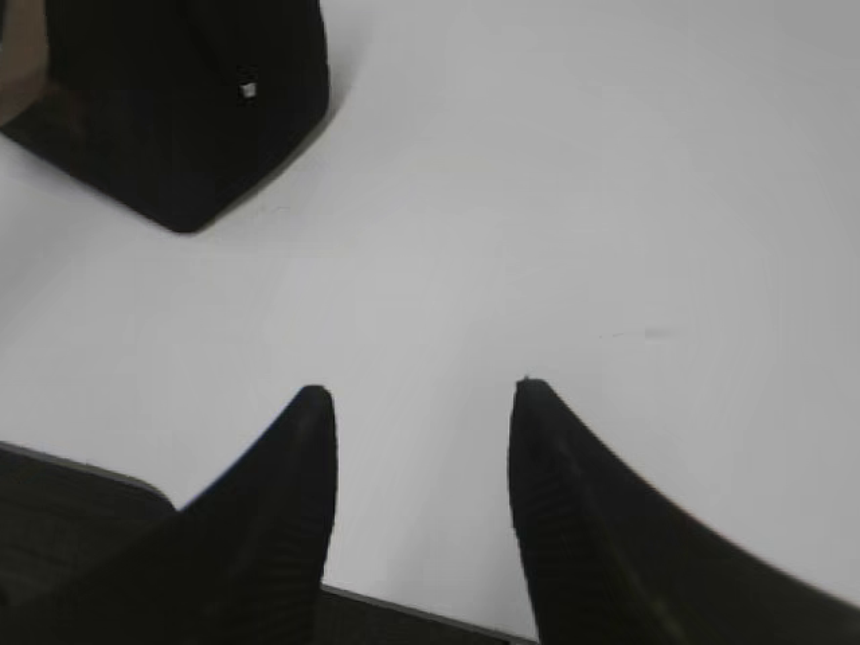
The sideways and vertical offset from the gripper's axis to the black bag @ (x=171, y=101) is 12 cm to the left and 3 cm up.
